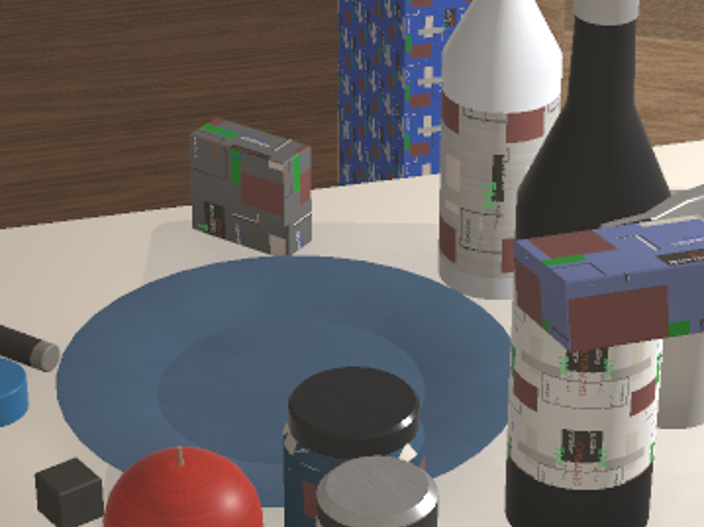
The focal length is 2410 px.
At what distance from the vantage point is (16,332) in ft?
4.542

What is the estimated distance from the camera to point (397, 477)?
1056mm

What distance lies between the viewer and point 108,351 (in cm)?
136.9

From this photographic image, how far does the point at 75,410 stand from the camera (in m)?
1.313

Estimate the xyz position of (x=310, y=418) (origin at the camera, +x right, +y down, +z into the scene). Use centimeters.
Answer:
(-1.9, 7.3, 113.6)

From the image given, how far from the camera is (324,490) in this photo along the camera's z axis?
3.441 ft

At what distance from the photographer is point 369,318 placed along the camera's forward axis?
1.410 metres

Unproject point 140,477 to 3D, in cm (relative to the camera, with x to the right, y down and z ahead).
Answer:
(-10.2, 10.3, 116.7)

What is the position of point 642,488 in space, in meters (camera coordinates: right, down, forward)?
(0.148, 0.115, 1.222)

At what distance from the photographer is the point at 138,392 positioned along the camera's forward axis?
134.2 centimetres

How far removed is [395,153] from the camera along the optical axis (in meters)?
2.712

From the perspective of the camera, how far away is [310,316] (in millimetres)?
1416
